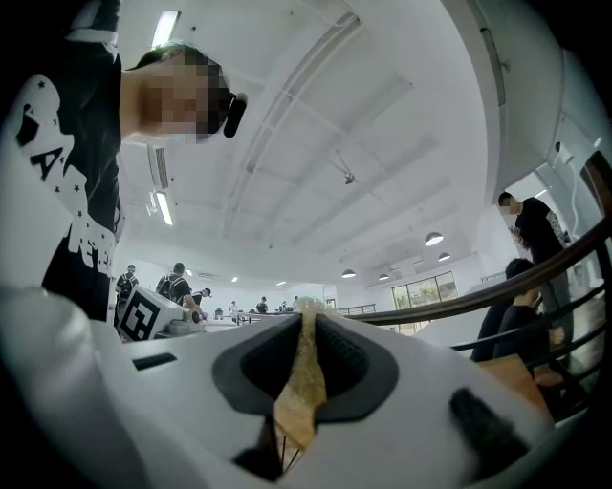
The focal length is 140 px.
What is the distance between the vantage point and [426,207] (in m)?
3.472

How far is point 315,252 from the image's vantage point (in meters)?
5.654

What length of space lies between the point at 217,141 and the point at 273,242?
3.544 metres

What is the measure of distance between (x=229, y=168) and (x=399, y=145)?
134.80 inches

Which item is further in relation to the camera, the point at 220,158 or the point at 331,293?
the point at 331,293

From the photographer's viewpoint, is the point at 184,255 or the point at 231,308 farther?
the point at 231,308

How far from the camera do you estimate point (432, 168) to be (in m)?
2.515

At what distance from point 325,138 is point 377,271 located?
6.102 m

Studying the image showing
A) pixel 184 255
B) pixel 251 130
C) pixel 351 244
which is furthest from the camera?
pixel 351 244

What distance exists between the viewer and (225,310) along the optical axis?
3.928 m

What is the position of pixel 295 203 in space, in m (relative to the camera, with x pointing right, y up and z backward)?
(-0.378, 1.048, -3.677)

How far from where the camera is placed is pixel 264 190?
3105mm

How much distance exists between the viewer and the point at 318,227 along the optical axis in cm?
451.4

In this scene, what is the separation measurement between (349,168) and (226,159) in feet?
8.182

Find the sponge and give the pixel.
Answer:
[303,369]

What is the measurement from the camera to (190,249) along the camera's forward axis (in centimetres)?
353.6

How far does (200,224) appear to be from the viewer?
11.974ft

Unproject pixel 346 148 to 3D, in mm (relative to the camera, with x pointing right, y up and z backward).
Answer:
(695, 1831, -2417)
